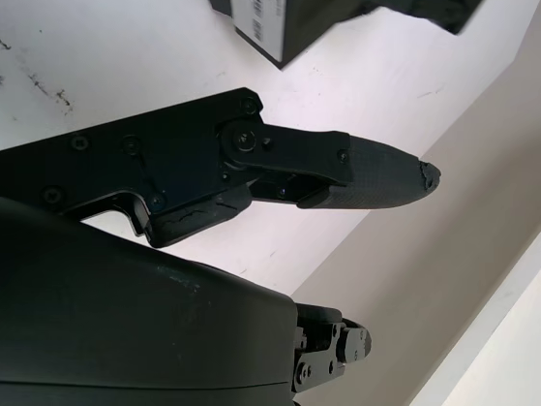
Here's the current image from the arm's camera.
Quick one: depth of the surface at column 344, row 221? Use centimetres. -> Close to 78.6 centimetres.
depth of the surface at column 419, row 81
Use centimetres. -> Its depth is about 59.3 centimetres.
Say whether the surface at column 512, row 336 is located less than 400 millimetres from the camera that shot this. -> no
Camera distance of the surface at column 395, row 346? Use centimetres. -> Estimated at 82.6 centimetres.
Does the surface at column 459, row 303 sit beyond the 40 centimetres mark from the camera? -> yes
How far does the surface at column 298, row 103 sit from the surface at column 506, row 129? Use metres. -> About 0.851 metres.
